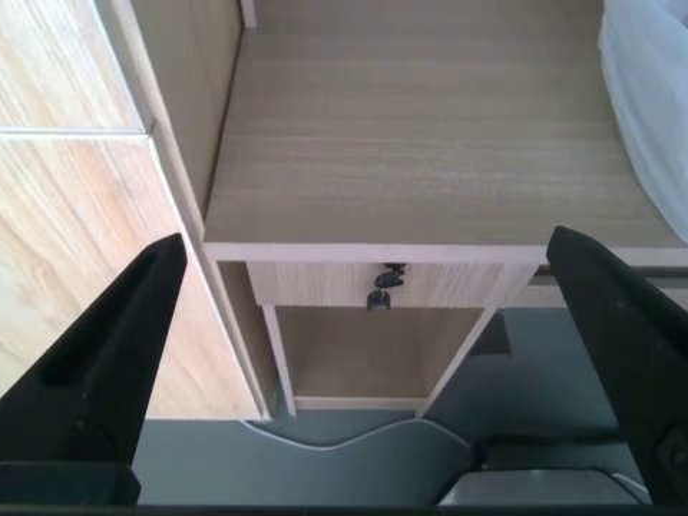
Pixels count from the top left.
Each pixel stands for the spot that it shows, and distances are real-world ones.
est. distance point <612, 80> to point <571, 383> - 31.6 inches
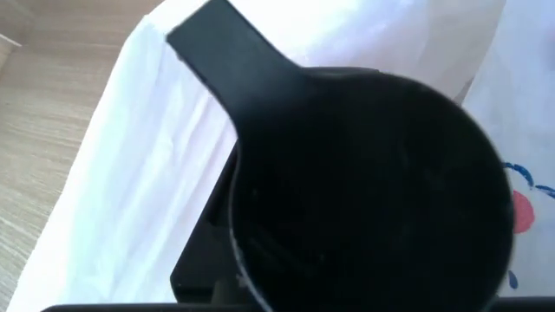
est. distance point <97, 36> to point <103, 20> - 0.9 inches
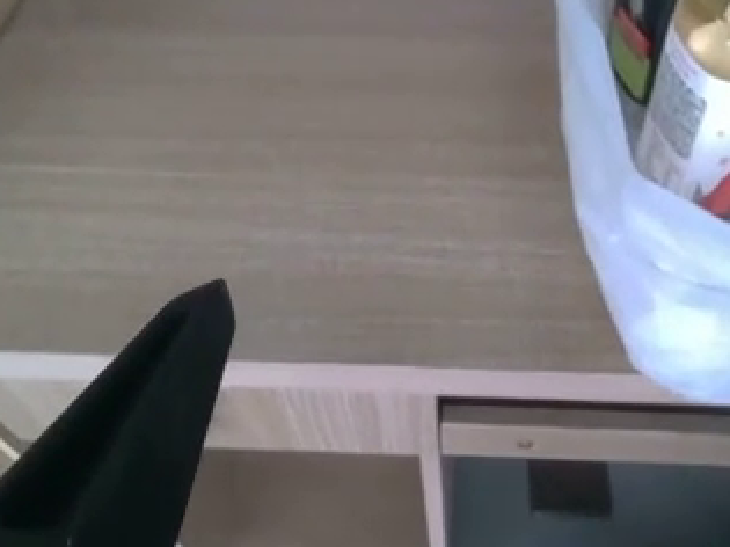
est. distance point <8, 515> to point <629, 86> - 18.2 inches
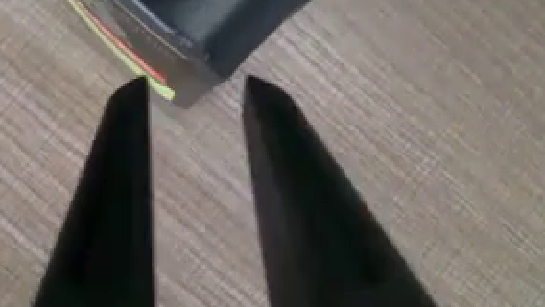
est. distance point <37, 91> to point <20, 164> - 1.0 inches
